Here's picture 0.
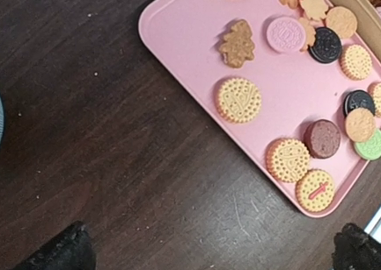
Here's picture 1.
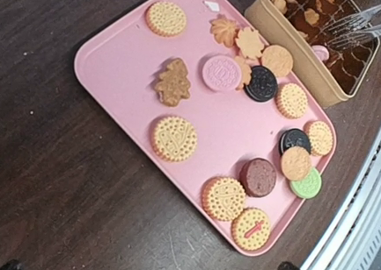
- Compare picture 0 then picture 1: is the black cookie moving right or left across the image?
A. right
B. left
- B. left
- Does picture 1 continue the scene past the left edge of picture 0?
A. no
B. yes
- A. no
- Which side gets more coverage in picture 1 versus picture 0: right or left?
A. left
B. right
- B. right
